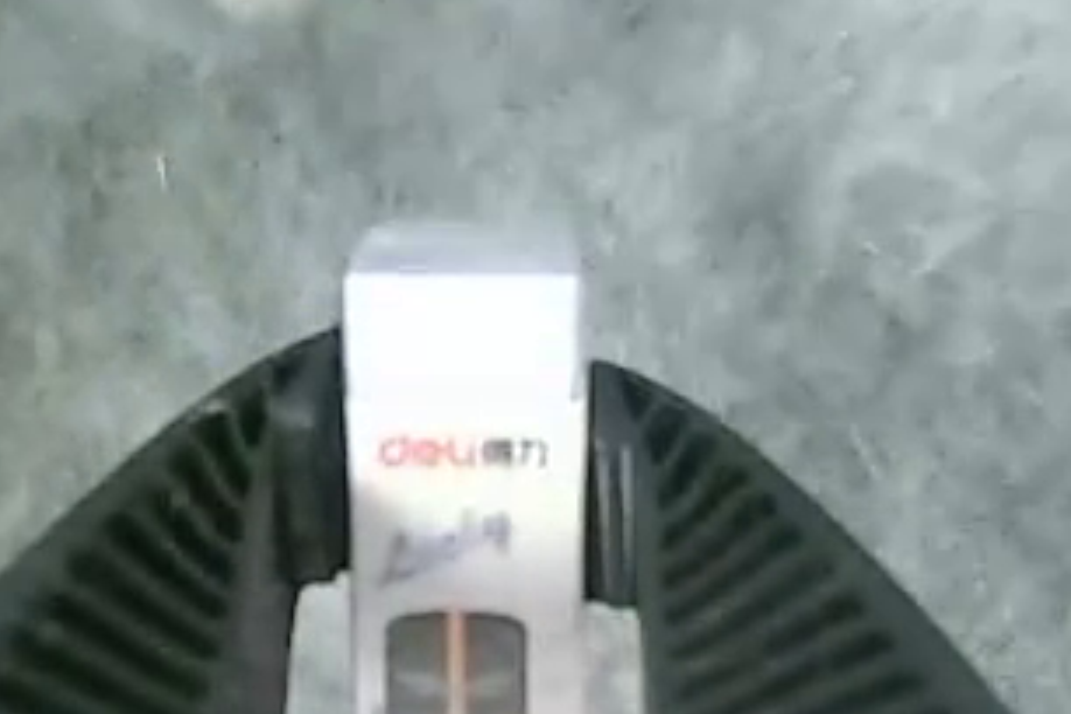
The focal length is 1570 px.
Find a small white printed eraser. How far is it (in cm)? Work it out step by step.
Position in the image: (456, 530)
Edges: (351, 603), (582, 603)
Size in the image = 582 - 351 = 231 px
Physical size ≈ 1.8 cm
Distance = focal length * physical size / size in the image = 1570 * 1.8 / 231 = 12.2 cm
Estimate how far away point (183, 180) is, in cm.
20.3
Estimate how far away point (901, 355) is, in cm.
21.7
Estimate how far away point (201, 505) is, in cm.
11.2
